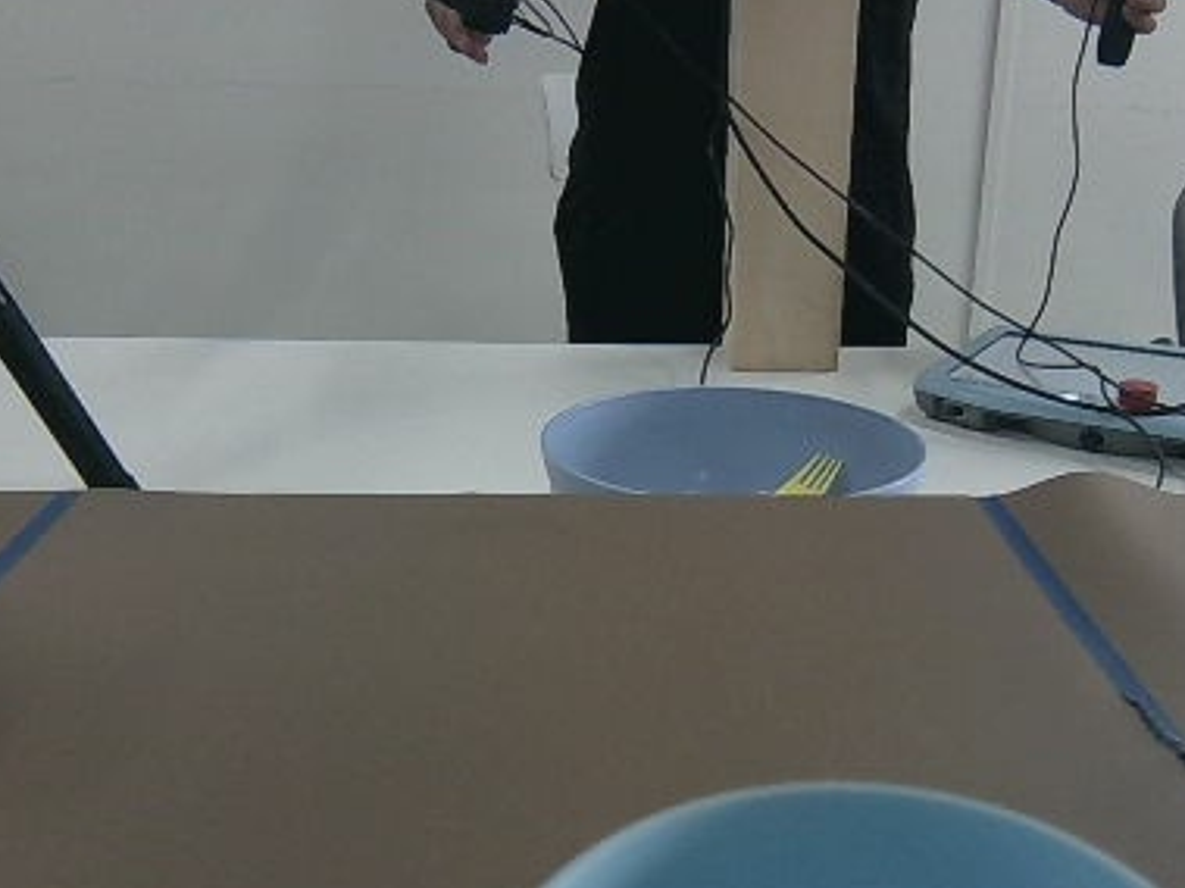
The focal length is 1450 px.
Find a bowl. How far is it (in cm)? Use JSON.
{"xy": [667, 442], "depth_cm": 80.2}
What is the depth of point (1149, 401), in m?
1.025
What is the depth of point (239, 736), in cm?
43.5
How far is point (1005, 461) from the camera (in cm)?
101.1
